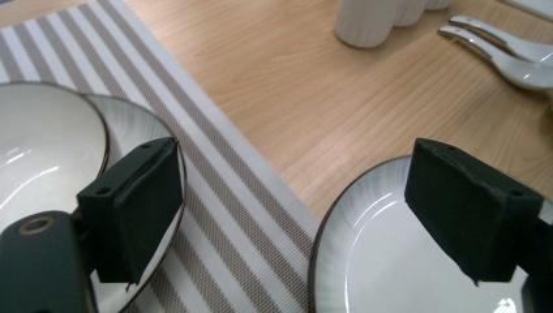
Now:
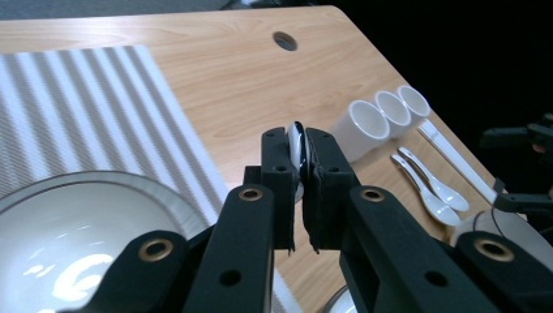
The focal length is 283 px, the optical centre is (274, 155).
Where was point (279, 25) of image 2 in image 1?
out of view
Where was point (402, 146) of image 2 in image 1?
[457, 15]
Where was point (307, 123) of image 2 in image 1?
[310, 20]
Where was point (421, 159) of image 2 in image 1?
[494, 24]
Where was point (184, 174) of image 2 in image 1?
[162, 96]
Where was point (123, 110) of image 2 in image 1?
[97, 53]
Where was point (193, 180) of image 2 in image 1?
[172, 101]
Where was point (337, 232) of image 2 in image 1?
on the gripper
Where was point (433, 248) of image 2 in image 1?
on the gripper
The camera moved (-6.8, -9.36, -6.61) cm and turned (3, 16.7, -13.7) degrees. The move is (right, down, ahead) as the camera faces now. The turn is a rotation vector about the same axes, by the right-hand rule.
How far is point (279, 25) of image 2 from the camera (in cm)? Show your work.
Same point in image 1: out of view, so can't triangulate
Estimated depth ~ 51.8 cm
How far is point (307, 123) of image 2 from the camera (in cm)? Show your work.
Same point in image 1: (310, 20)
Lens distortion: small
With the camera's turn undone = (310, 20) rotated by (-3, -16.7, 13.7) degrees = (256, 41)
Disparity in y = 41 - 123 = -82 px
Pixels from centre = 41 - 155 = -114 px
Depth = (focal length * move down - pixels from centre * move ahead) / disparity = (283 * (-9.36) - (-114) * (-6.61)) / (-82) = (-2648.88 - 753.54) / (-82) = -3402.42 / (-82) = 41.5 cm
